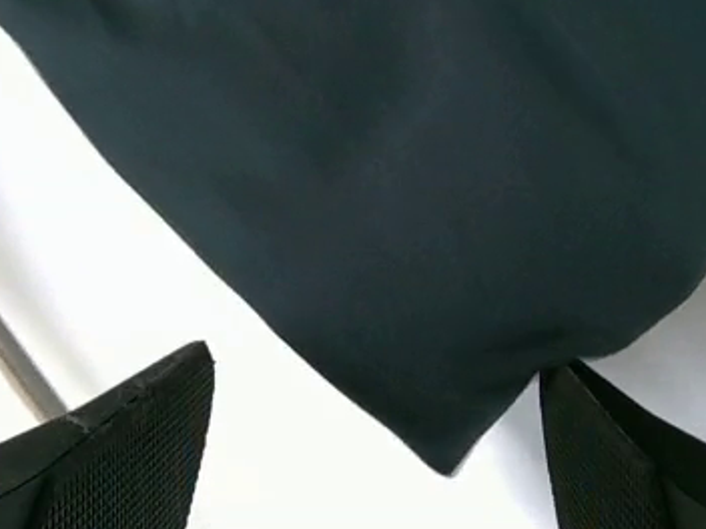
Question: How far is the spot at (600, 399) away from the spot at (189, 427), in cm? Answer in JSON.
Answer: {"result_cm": 6.9}

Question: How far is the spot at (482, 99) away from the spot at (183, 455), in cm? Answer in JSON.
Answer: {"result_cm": 8.0}

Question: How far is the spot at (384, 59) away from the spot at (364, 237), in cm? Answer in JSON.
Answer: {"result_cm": 3.6}

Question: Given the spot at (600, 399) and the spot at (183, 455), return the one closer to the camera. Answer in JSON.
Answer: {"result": "spot at (600, 399)"}

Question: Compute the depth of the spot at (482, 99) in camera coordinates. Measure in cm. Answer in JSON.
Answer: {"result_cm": 14.0}

